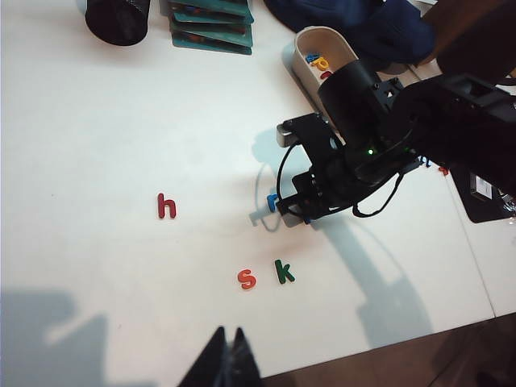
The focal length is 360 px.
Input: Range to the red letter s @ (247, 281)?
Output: about 462 millimetres
